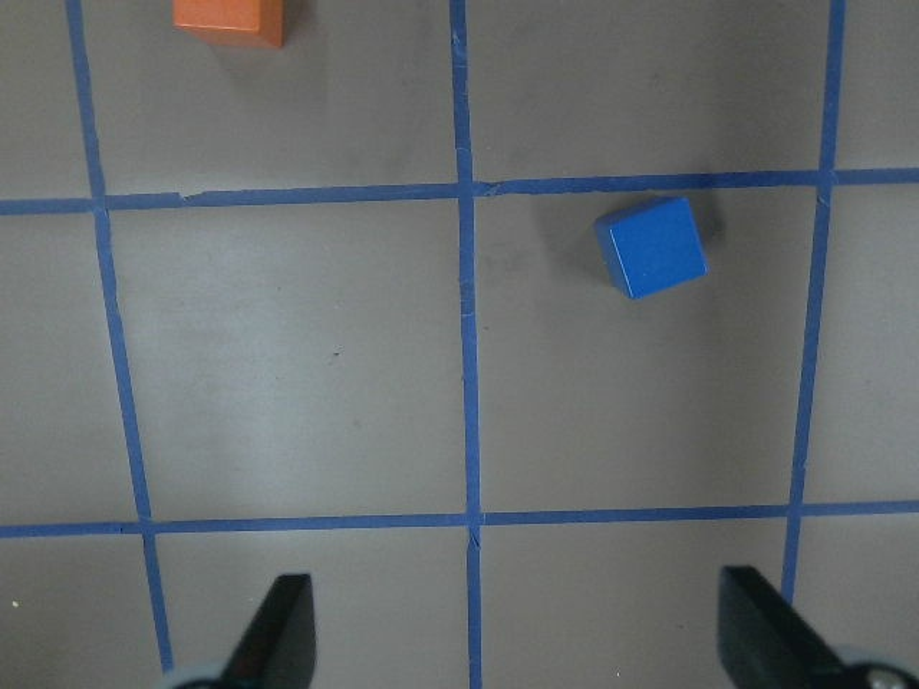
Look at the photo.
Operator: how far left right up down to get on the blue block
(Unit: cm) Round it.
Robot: It needs 10cm right and 9cm up.
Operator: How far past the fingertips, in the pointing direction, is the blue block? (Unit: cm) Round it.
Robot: Around 25cm to go.
